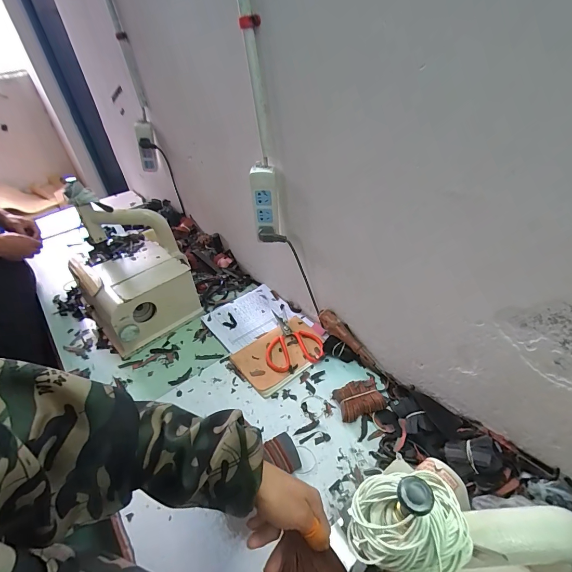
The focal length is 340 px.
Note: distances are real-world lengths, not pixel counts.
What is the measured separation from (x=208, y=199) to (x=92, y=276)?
19.55 inches

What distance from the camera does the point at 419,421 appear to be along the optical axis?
0.603 metres

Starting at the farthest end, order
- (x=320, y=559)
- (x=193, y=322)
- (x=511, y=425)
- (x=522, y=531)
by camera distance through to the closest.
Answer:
(x=193, y=322) > (x=511, y=425) > (x=320, y=559) > (x=522, y=531)

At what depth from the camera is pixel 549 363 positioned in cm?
42.8

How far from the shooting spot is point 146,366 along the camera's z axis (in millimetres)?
791

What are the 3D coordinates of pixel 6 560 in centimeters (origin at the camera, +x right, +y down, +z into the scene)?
(-19.0, 18.7, 22.8)

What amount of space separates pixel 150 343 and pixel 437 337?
66.2 cm

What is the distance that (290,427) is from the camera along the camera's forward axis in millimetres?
645

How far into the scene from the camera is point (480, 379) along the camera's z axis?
529 millimetres

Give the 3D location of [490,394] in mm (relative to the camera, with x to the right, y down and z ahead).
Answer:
(321, 171, 527)

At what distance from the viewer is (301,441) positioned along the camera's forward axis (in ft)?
2.048

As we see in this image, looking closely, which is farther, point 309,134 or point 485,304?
point 309,134

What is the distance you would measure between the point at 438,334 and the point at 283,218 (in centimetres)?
38.4

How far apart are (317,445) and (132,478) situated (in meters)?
0.365

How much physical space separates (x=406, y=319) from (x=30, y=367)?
54.0 cm

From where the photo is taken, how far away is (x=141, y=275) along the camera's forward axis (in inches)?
33.41

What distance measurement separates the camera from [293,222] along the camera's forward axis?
2.391 feet

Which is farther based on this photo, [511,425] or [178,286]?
[178,286]

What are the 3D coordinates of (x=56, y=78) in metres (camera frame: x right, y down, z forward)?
(-1.387, -1.255, 2.026)

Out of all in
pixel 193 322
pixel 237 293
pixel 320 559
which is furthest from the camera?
pixel 237 293

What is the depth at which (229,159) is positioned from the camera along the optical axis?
1021mm

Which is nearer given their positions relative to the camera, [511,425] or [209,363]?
[511,425]

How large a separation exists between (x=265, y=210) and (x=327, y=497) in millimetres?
547
